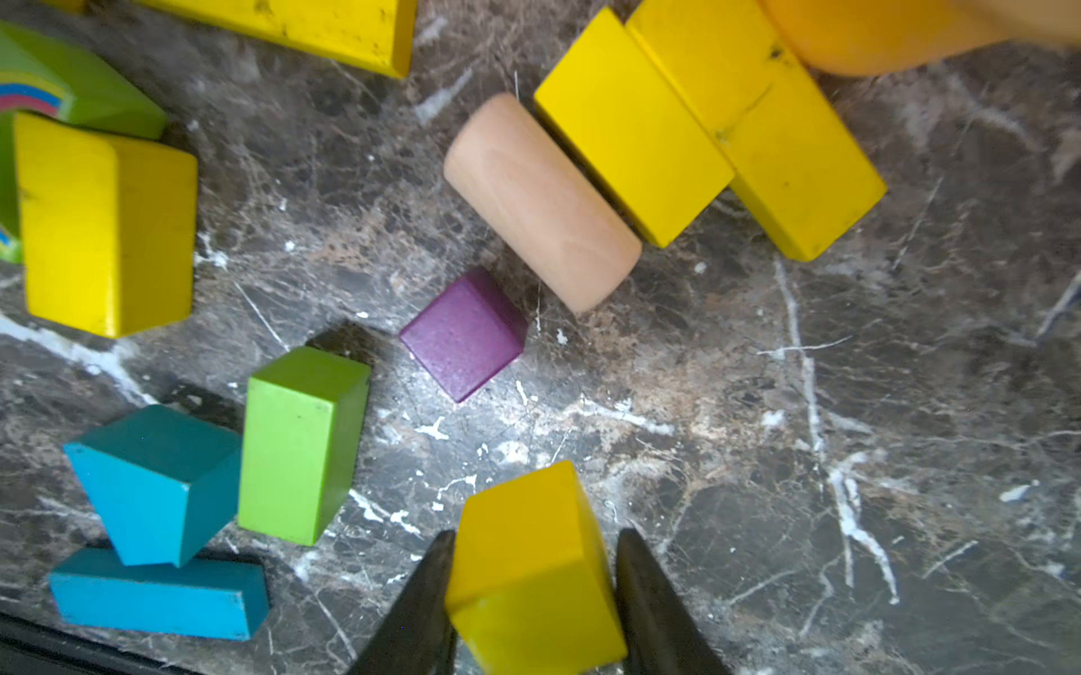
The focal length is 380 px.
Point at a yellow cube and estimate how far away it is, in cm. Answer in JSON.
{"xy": [606, 97], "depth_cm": 11.3}
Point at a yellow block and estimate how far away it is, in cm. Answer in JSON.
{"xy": [107, 190], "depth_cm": 11.1}
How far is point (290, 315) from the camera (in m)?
0.149
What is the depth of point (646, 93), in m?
0.112
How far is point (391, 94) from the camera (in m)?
0.127
